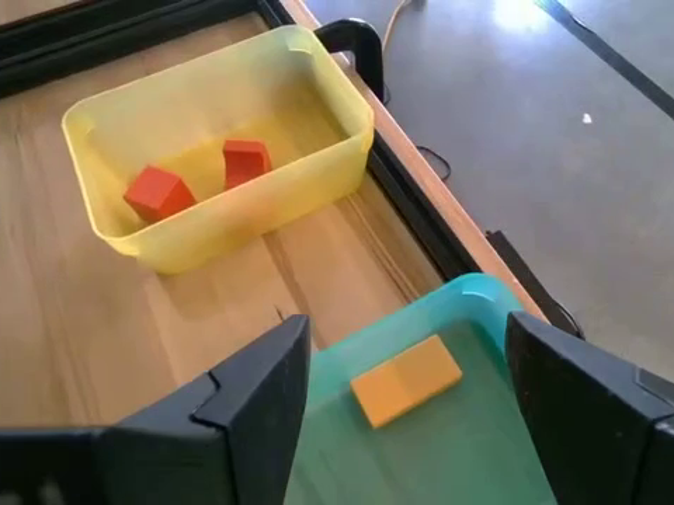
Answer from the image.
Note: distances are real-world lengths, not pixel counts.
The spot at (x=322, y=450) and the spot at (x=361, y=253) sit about 135 millimetres from each other.
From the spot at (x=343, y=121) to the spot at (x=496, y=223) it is 1075 millimetres.
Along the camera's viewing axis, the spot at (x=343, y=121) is 353 millimetres out.
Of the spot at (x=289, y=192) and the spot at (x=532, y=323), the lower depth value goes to the spot at (x=532, y=323).
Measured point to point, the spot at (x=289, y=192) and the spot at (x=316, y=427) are 150 millimetres apart.
